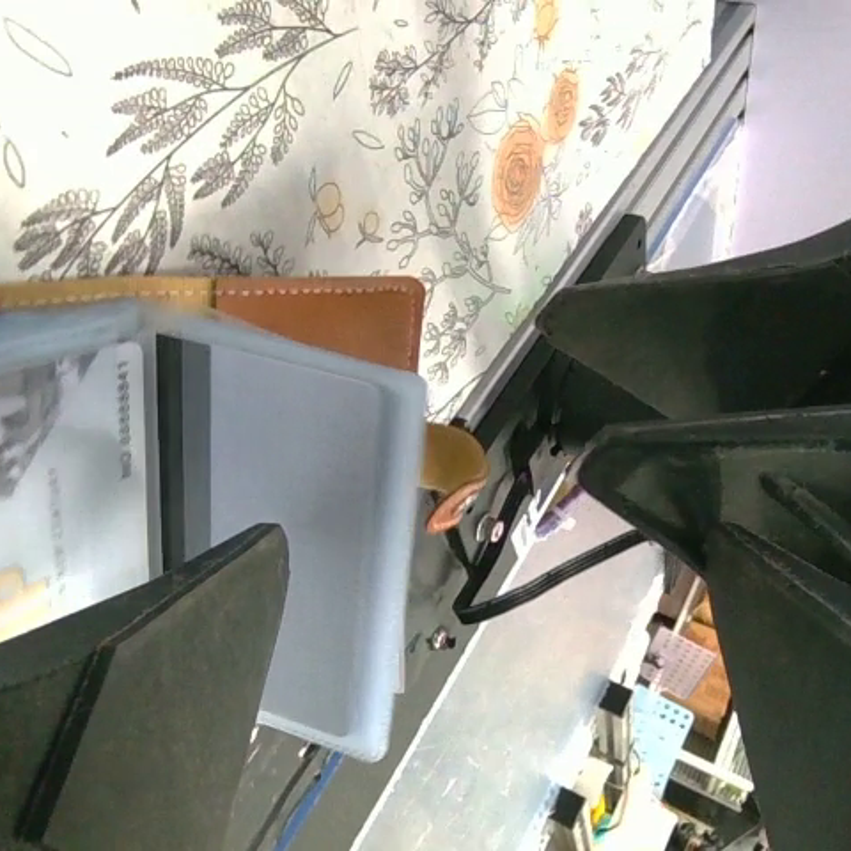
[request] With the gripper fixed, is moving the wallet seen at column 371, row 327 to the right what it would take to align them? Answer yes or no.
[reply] yes
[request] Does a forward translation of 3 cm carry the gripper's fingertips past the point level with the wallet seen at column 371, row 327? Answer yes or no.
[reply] no
